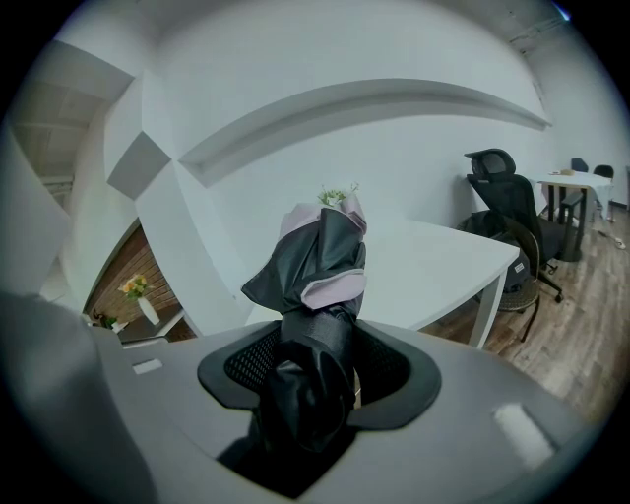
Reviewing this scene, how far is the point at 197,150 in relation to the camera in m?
0.512

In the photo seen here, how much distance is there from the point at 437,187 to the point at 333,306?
101.0 centimetres

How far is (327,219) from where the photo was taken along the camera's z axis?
0.113 metres

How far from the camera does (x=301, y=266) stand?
0.103 m

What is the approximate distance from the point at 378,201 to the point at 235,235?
0.791 meters

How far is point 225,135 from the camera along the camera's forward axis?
52.8 centimetres

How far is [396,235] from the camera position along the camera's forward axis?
0.600 m

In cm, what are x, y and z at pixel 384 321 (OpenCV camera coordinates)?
(13.1, 14.0, 25.6)

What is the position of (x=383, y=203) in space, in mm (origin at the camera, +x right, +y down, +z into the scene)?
(354, -242, 729)

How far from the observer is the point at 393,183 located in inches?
27.48

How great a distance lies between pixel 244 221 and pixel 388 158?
82.8 centimetres

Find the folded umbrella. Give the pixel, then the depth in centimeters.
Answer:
(321, 264), 10.2 centimeters

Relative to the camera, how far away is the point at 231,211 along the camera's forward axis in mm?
724

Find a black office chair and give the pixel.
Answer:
(500, 188)

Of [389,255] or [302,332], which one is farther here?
[389,255]

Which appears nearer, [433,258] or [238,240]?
[433,258]

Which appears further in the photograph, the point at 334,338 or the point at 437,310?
the point at 437,310

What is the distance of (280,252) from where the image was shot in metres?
0.110

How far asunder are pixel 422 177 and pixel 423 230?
388mm
